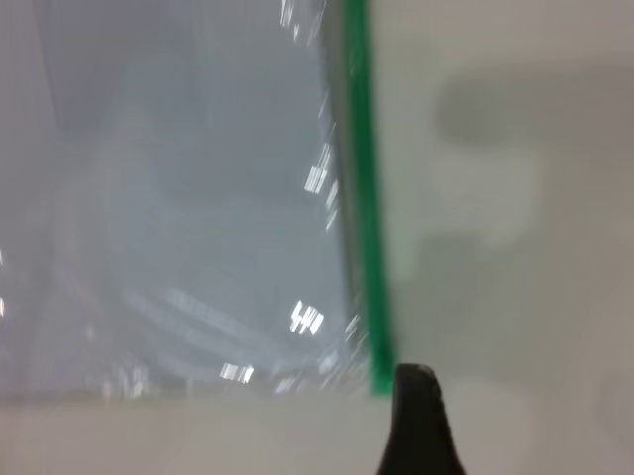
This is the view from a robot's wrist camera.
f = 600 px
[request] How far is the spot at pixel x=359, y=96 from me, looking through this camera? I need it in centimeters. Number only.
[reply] 22.3
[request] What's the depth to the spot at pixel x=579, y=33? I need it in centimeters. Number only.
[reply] 20.5
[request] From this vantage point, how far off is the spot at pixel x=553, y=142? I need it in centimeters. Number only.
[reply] 21.6
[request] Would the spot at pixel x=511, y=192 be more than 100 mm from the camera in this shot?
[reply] yes
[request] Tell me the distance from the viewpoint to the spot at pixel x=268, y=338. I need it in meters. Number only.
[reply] 0.250
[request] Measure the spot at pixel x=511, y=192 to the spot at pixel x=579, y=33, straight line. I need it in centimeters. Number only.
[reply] 5.8
